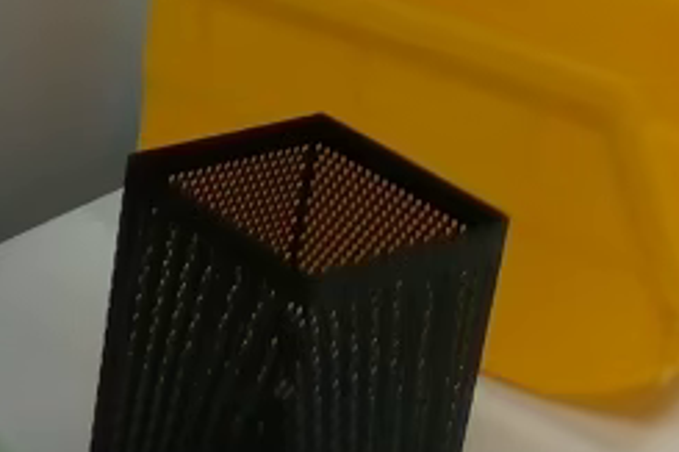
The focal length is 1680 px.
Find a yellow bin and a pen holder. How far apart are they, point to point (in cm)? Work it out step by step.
Yellow bin: at (594, 90), depth ≈ 49.9 cm
Pen holder: at (306, 278), depth ≈ 38.1 cm
Offset in the image plane ≈ 10.1 cm
Depth offset = 49.9 - 38.1 = 11.8 cm
Distance = sqrt(offset in the image plane^2 + depth offset^2) = sqrt(10.1^2 + 11.8^2) = 15.5 cm
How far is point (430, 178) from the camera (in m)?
0.44
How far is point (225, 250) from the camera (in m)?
0.40
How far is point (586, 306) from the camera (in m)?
0.53
